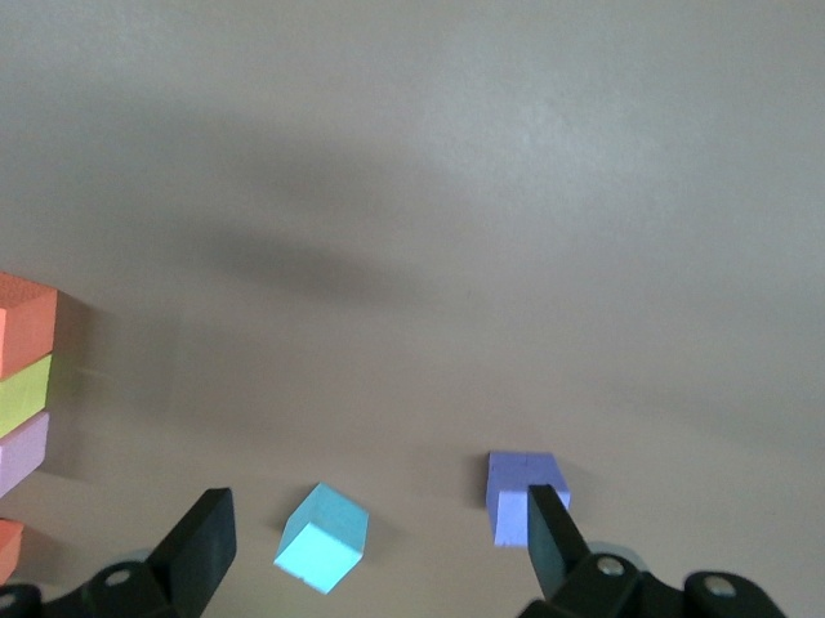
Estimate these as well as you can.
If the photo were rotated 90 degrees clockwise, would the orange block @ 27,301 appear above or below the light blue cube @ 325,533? above
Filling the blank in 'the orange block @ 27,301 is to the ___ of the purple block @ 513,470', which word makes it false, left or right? right
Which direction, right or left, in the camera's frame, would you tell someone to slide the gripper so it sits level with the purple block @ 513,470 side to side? right
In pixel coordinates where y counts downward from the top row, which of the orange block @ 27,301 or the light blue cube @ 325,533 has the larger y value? the light blue cube
